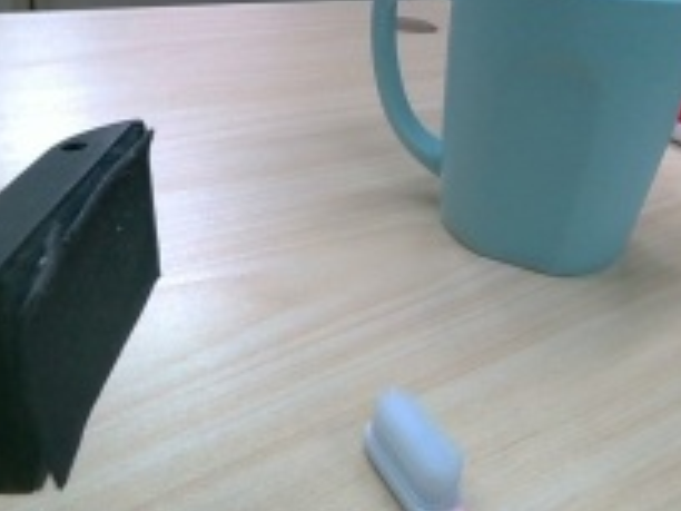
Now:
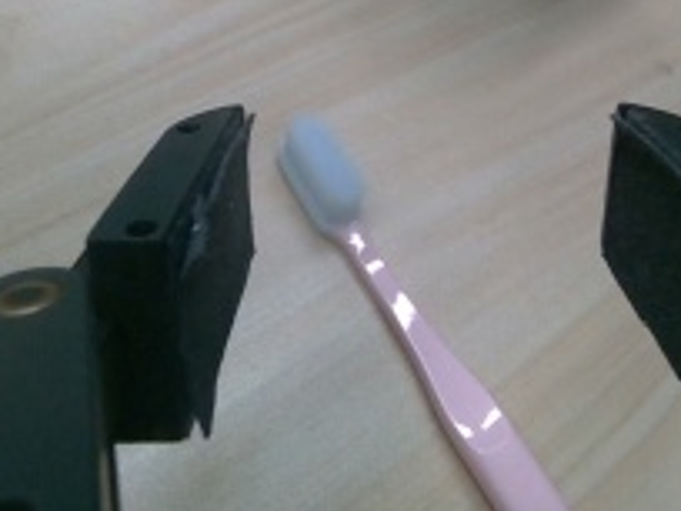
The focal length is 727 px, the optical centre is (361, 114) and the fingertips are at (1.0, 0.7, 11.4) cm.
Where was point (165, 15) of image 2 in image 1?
[247, 316]
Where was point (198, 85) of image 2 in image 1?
[281, 377]
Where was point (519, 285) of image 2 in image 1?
out of view
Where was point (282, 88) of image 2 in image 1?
[365, 380]
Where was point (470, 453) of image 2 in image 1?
out of view
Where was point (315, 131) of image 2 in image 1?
[404, 408]
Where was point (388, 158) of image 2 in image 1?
[485, 446]
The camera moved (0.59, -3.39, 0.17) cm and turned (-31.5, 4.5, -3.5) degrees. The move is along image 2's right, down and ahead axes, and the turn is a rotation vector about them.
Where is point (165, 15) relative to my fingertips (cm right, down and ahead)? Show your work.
Match in image 1: (247, 316)
Lens distortion: small
With the camera's turn undone = (247, 316) rotated by (31.5, -4.5, 3.5) degrees = (186, -104)
Shift in y = -104 − 15 = -119 px
Pixels from centre = -104 − 114 = -218 px
Depth = (focal length × move down − pixels from centre × move ahead) ÷ shift = (727 × (-3.39) − (-218) × 0.17) ÷ (-119) = (-2464.53 − (-37.06)) ÷ (-119) = -2427.47 ÷ (-119) = 20.4 cm
Right of the camera = (x − centre x) × depth ÷ focal length = (165 − 361) × 20.4 ÷ 727 = -5.5 cm
Down from the camera = (y − centre y) × depth ÷ focal length = (15 − 114) × 20.4 ÷ 727 = -2.8 cm
From the fingertips = (right, down, depth) − fingertips = (-5.5, -2.8, 20.4) − (1.0, 0.7, 11.4) = (-6.5, -3.5, 9.0) cm
If I closed now, would that point be between the fingertips? no
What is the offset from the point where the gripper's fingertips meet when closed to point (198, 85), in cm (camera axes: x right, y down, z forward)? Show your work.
Match in image 1: (281, 377)
Lens distortion: small
With the camera's turn undone = (281, 377) rotated by (31.5, -4.5, 3.5) degrees = (222, -42)
Shift in y = -42 − 85 = -127 px
Pixels from centre = -42 − 114 = -156 px
Depth = (focal length × move down − pixels from centre × move ahead) ÷ shift = (727 × (-3.39) − (-156) × 0.17) ÷ (-127) = (-2464.53 − (-26.52)) ÷ (-127) = -2438.01 ÷ (-127) = 19.2 cm
Right of the camera = (x − centre x) × depth ÷ focal length = (198 − 361) × 19.2 ÷ 727 = -4.3 cm
Down from the camera = (y − centre y) × depth ÷ focal length = (85 − 114) × 19.2 ÷ 727 = -0.8 cm
From the fingertips = (right, down, depth) − fingertips = (-4.3, -0.8, 19.2) − (1.0, 0.7, 11.4) = (-5.3, -1.5, 7.8) cm
If I closed now, would that point be between the fingertips? no
